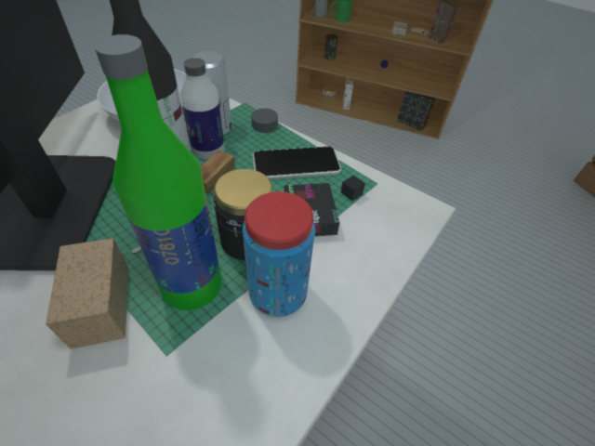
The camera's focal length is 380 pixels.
[request] How much distance lies between the spot at pixel x=547, y=184 and the phone at pixel x=297, y=163, point to point? Reply in plain English.
[reply] Looks like 181.9 centimeters.
[request] How far would I have to move to get from the block at pixel x=352, y=188 to the box at pixel x=89, y=294 in a straight line? Reply in plain English.
[reply] 37.2 centimeters or so.
[request] What's the z-distance of the block at pixel x=352, y=188 from the camera? Reply in plain English.
[reply] Roughly 57.7 centimeters.
